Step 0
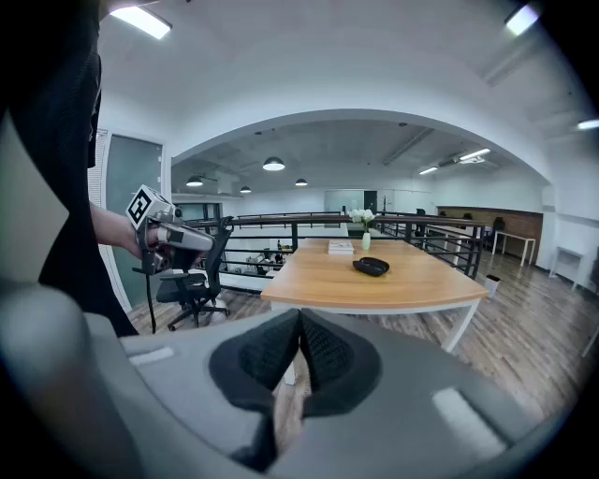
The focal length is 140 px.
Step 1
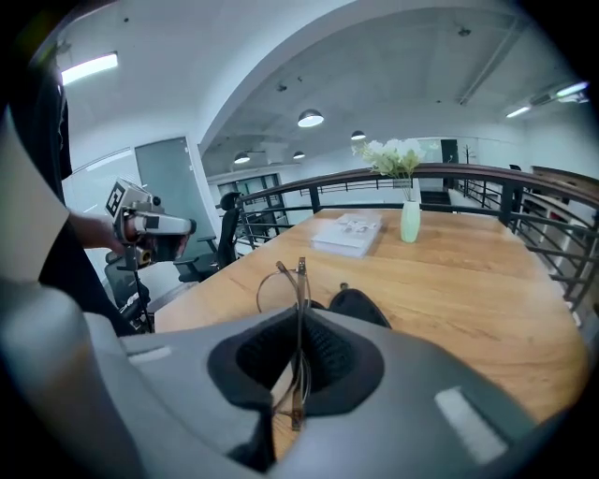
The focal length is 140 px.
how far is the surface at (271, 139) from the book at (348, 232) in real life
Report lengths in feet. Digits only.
19.9
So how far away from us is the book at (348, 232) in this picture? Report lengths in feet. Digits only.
1.5
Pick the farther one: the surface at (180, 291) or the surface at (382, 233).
surface at (180, 291)
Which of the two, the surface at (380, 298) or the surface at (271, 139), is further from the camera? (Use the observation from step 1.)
surface at (271, 139)
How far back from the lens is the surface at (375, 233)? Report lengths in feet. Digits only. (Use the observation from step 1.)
1.5
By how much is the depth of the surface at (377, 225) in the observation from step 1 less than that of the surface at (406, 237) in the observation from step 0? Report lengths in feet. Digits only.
2.9
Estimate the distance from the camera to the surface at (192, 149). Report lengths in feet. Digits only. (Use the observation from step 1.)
6.1
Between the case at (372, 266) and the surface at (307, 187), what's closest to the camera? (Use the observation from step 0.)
case at (372, 266)
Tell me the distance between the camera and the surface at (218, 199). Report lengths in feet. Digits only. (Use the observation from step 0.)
18.2
